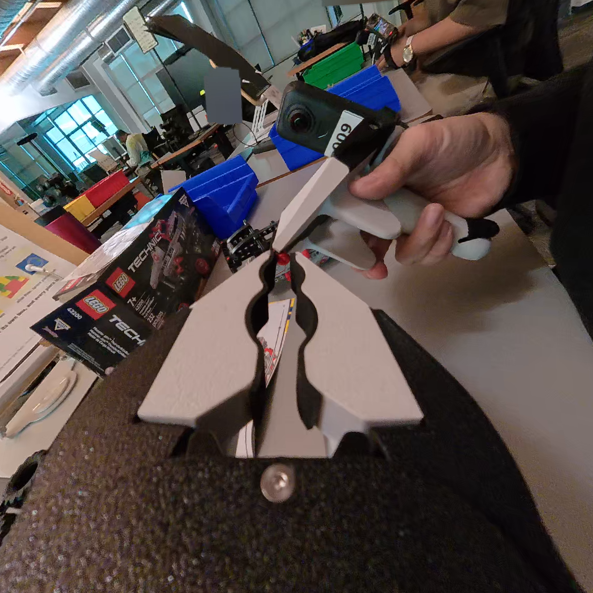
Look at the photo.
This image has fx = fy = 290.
Any idea how far the partly built black model at <250, 243> is from the spot at pixel <14, 483>? I need it in m. Use a full sentence.
=> The real-world distance between the partly built black model at <250, 243> and the spot at pixel <14, 483> is approximately 0.38 m.
From the camera's point of view, which is nearer: the spot at pixel <560, 9> or the partly built black model at <250, 243>? Use a full sentence.
=> Of the spot at pixel <560, 9> and the partly built black model at <250, 243>, the camera is closer to the partly built black model at <250, 243>.
depth from camera for the spot at pixel <450, 133>
I need it in m. Use a full sentence.
=> The spot at pixel <450, 133> has a depth from the camera of 0.18 m.
Checking: how far is the spot at pixel <14, 483> from my camera right now? I need it in m. Use a full sentence.
=> Looking through the camera, the spot at pixel <14, 483> is about 0.31 m away.
